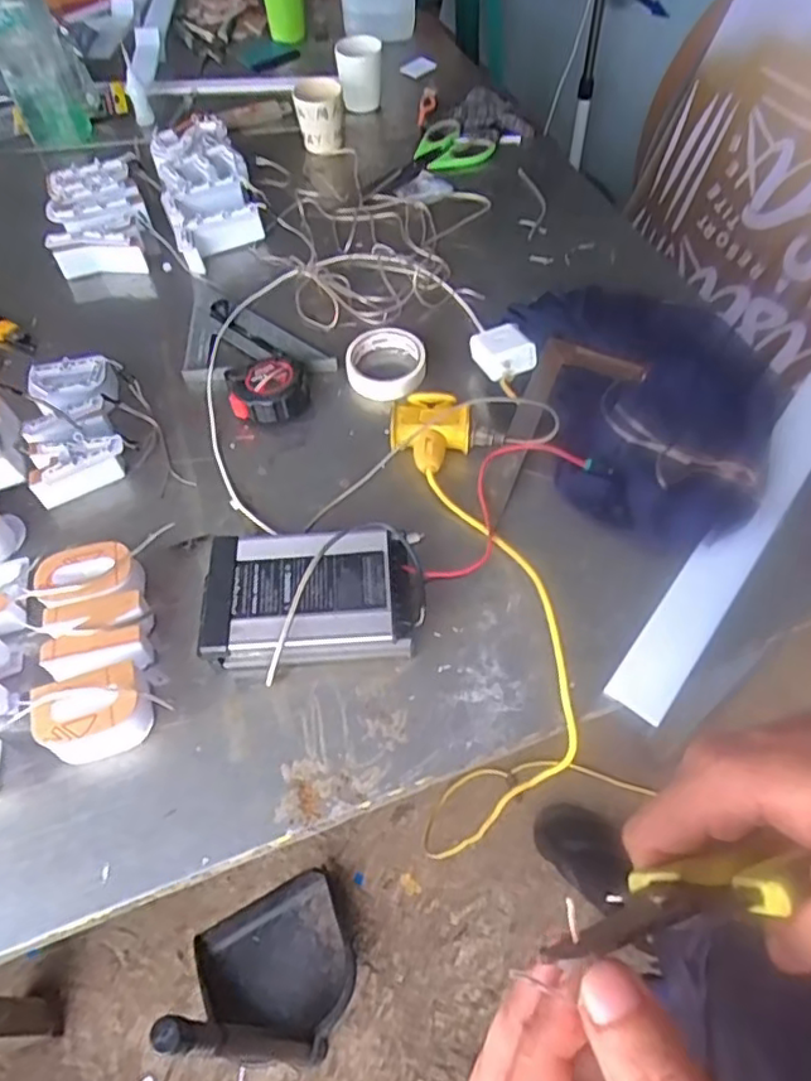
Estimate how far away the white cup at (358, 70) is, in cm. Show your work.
Opposite edges: (358, 35), (358, 114)
True span ≈ 13.7 cm
Span in pixels = 114 − 35 = 79 px
Focal length ≈ 730 px
Distance from the camera = focal length × true span ÷ span in pixels = 730 × 13.7 ÷ 79 = 126.6 cm
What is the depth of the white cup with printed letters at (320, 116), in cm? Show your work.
Opposite edges: (314, 76), (324, 156)
True span ≈ 12.7 cm
Span in pixels = √((324 − 314)² + (156 − 76)²) = 81 px
Distance from the camera = focal length × true span ÷ span in pixels = 730 × 12.7 ÷ 81 = 114.5 cm
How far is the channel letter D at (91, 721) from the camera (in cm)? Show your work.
Opposite edges: (31, 734), (152, 699)
True span ≈ 10.4 cm
Span in pixels = √((152 − 31)² + (734 − 699)²) = 126 px
Distance from the camera = focal length × true span ÷ span in pixels = 730 × 10.4 ÷ 126 = 60.3 cm
